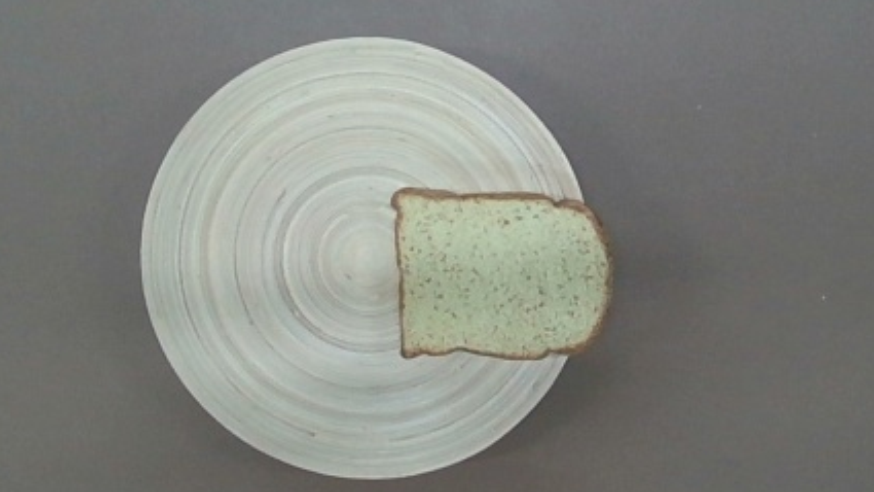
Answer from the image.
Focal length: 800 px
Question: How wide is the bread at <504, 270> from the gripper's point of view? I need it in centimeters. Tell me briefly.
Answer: Side to side, the width of the bread at <504, 270> is about 13.9 centimeters.

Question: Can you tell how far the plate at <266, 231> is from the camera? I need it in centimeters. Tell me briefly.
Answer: The camera is separated from the plate at <266, 231> by 55.2 centimeters.

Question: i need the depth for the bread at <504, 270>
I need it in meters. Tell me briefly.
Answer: The z-distance from the camera to the bread at <504, 270> is 0.522 meters.

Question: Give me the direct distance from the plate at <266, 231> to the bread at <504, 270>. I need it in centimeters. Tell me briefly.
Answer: The distance of the plate at <266, 231> from the bread at <504, 270> is about 16.7 centimeters.

